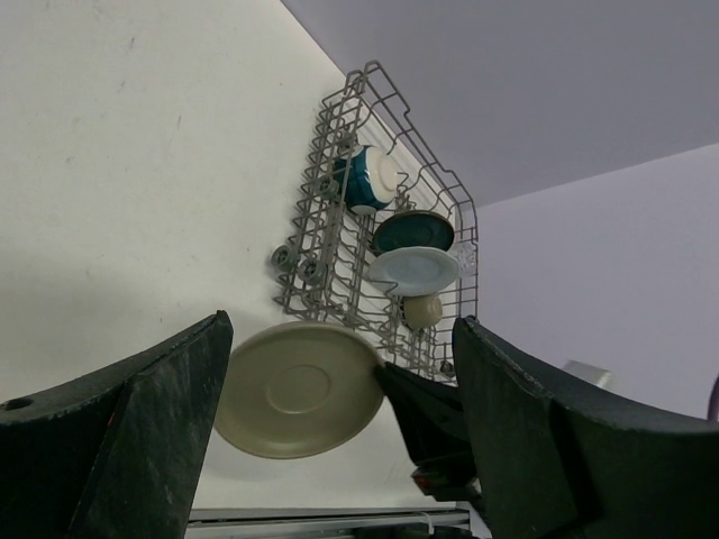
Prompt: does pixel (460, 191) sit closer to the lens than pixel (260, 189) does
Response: no

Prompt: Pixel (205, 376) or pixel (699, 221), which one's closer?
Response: That's pixel (205, 376).

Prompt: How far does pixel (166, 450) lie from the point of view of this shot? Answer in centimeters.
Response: Close to 10.1 cm.

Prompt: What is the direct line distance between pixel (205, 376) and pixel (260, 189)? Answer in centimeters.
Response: Approximately 47.0 cm.

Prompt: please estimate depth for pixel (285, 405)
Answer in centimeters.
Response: Estimated at 37.2 cm.

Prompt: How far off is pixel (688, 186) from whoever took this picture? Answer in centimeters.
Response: That's 86.7 cm.

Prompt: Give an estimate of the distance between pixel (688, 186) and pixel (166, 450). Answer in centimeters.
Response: approx 106.1 cm

